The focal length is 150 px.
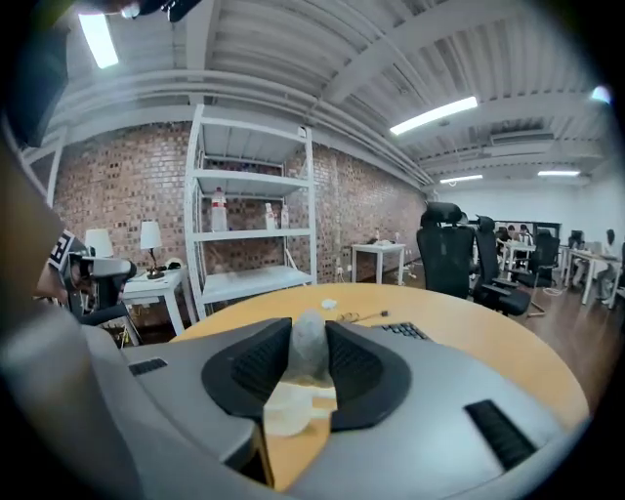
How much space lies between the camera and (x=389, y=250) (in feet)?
6.390

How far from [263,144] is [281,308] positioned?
132.0 centimetres

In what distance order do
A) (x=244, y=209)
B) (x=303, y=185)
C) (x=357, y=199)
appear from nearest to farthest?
(x=303, y=185)
(x=244, y=209)
(x=357, y=199)

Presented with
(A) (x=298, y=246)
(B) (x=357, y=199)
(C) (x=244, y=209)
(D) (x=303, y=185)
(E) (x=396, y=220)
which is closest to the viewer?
(D) (x=303, y=185)

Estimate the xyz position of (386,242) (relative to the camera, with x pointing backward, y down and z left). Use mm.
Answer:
(-2107, -85, -1120)

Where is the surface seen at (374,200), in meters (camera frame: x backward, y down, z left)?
(-2.556, -0.886, -1.151)

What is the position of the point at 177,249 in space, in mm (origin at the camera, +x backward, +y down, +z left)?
(-1163, 12, 1343)

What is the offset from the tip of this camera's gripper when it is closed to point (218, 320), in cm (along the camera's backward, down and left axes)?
(-28.6, 17.6, 29.1)

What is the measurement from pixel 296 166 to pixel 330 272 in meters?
1.550

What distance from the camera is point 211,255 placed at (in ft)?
4.344

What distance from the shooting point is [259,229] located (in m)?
1.575

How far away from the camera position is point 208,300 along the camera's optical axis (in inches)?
32.00

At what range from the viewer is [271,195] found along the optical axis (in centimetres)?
153.7

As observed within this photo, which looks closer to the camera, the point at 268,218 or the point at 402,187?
the point at 268,218

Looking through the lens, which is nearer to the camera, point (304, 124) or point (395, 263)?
point (304, 124)

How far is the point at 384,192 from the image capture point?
271.1 cm

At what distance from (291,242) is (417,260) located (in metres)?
3.720

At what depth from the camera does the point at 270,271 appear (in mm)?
1445

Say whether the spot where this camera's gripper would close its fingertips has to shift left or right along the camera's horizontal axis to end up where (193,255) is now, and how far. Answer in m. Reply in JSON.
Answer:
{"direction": "left", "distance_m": 0.722}

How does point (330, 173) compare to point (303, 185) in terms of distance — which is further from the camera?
point (330, 173)

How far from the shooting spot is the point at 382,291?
22.78 inches

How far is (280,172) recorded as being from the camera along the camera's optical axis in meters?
1.633

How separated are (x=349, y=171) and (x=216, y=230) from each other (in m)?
2.118

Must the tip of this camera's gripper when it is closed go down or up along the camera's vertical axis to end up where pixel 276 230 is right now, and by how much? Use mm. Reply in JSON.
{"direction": "up", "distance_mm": 180}

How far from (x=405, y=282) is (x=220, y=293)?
276.9 cm

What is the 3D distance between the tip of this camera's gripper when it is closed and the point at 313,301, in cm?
45.1

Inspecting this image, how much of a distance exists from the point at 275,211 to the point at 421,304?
1594 millimetres
